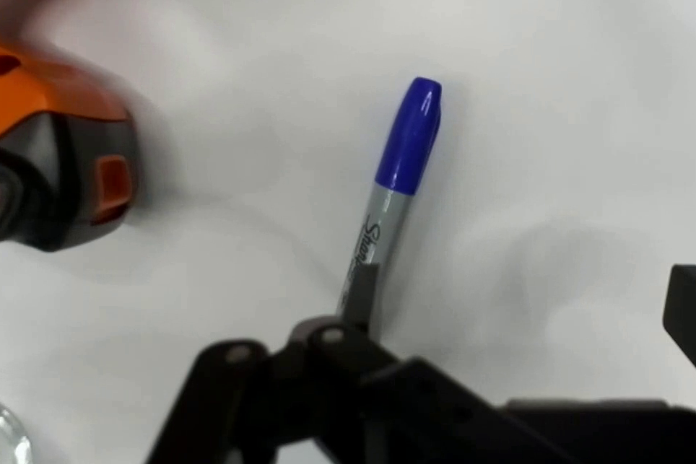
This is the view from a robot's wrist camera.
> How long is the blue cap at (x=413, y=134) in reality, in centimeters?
4.9 cm
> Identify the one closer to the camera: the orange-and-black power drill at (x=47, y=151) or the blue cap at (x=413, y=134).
the orange-and-black power drill
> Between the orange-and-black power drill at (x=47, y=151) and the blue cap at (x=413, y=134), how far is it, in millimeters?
127 mm
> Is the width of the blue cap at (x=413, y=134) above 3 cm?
no
